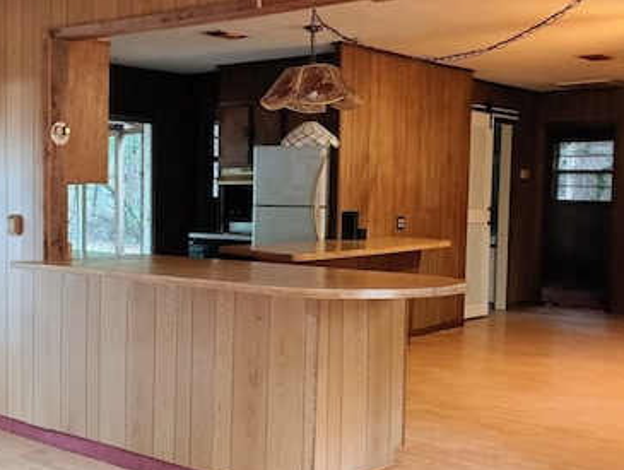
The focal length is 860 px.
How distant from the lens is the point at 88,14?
15.0 ft

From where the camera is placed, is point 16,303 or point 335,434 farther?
point 16,303

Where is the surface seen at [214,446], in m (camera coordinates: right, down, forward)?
(-0.46, 1.01, 4.05)

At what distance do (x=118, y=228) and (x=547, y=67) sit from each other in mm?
4330

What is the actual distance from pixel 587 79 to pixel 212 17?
5.90 metres

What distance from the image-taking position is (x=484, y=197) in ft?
29.6

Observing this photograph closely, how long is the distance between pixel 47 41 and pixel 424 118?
13.1 feet

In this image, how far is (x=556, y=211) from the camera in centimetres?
1149

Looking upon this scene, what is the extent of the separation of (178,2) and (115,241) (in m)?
4.72

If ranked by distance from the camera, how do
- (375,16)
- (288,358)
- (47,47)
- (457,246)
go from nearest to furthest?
1. (288,358)
2. (47,47)
3. (375,16)
4. (457,246)

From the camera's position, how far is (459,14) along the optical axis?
576 cm

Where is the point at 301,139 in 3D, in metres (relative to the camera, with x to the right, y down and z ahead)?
(-0.09, -0.76, 6.93)

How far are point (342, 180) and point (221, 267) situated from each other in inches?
111

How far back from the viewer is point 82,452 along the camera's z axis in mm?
4602

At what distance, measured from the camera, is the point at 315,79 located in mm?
5218

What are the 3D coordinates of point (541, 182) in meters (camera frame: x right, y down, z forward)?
(2.59, -0.60, 10.15)

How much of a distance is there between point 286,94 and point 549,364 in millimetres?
3097

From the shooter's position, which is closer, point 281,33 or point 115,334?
point 115,334

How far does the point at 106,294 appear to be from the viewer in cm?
448

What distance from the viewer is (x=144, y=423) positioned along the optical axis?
14.1 ft

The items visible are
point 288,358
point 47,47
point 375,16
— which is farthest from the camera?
point 375,16

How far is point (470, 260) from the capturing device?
888cm

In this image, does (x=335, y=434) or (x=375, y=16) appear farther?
(x=375, y=16)
